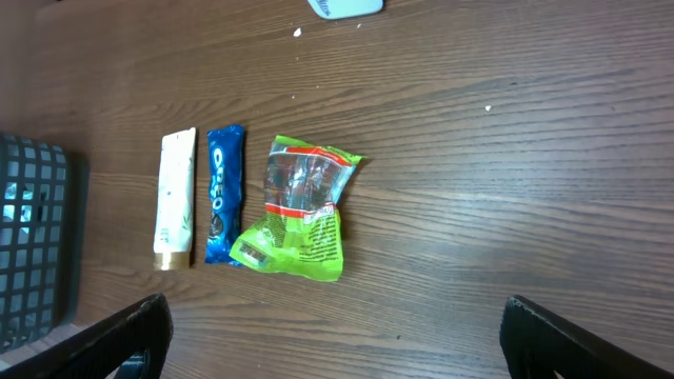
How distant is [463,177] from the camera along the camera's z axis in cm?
35.6

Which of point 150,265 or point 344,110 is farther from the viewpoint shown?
point 150,265

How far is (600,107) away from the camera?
308mm

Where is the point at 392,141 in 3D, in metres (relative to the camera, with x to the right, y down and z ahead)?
(0.067, -0.053, 0.393)

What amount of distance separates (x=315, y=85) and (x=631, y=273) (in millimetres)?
380

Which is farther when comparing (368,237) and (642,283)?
(368,237)

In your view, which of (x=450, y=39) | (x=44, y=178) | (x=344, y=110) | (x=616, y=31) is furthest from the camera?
(x=44, y=178)

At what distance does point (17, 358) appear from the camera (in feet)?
2.354

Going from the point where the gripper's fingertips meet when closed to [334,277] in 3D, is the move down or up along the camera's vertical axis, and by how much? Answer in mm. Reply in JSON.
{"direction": "down", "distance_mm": 60}

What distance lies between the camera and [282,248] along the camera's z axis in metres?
0.391

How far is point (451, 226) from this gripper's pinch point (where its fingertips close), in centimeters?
29.0

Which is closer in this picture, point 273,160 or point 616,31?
point 616,31

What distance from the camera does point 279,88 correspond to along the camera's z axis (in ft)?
1.543

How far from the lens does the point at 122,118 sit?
0.626m

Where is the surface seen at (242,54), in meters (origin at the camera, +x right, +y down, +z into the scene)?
(-0.135, -0.198, 0.505)

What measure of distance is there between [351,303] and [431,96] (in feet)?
0.833

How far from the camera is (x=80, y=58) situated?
2.319ft

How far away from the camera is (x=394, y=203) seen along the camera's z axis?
387 millimetres

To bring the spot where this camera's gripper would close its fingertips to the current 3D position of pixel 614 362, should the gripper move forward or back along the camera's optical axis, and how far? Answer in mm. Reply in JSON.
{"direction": "back", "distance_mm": 36}

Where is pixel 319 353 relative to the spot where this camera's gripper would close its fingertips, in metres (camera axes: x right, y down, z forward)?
(-0.017, 0.166, 0.319)

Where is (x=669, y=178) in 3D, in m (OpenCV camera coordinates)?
(0.281, -0.008, 0.284)

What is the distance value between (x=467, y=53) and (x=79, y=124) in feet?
2.417

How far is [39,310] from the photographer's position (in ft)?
1.921

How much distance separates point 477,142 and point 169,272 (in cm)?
48.6

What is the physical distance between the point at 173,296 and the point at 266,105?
1.084 feet

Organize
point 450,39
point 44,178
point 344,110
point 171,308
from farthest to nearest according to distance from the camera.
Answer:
point 44,178 → point 171,308 → point 344,110 → point 450,39

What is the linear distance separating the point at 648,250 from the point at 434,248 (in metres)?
0.177
